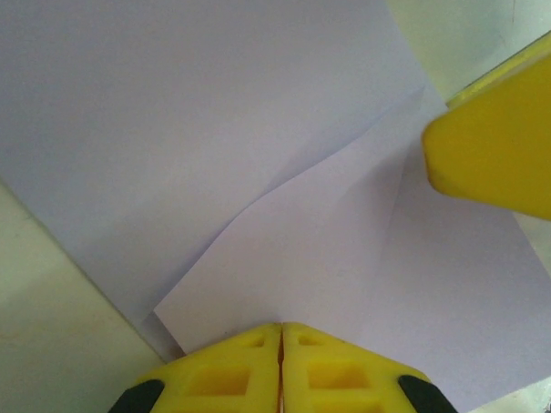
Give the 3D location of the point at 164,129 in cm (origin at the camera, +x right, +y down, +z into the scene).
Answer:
(-2.3, -1.6, 7.3)

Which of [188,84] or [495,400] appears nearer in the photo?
[188,84]

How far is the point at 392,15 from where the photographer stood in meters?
0.105

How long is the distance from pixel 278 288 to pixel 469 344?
0.097 m

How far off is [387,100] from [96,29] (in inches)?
3.13

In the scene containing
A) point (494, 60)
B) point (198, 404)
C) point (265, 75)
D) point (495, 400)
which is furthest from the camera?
point (495, 400)

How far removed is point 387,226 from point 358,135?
0.099ft

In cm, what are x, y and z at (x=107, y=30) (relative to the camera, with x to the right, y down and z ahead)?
(-3.1, -3.2, 6.5)

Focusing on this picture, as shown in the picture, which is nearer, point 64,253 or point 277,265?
point 64,253

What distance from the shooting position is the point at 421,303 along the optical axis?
0.402 ft

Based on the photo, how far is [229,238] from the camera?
84 mm

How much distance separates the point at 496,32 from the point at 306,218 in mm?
113

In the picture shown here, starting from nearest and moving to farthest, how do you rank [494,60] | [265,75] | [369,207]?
[265,75] → [369,207] → [494,60]

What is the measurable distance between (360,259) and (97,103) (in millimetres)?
81

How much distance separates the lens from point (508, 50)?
0.144m

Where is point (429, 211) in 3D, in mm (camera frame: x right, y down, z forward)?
(53, 2, 122)

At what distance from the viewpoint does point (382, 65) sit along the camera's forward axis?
105mm

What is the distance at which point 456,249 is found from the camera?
132 mm

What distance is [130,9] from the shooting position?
67mm

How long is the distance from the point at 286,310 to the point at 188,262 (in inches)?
1.26

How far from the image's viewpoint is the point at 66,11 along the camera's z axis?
2.42 inches

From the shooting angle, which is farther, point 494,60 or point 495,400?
point 495,400

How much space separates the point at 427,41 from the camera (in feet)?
0.378
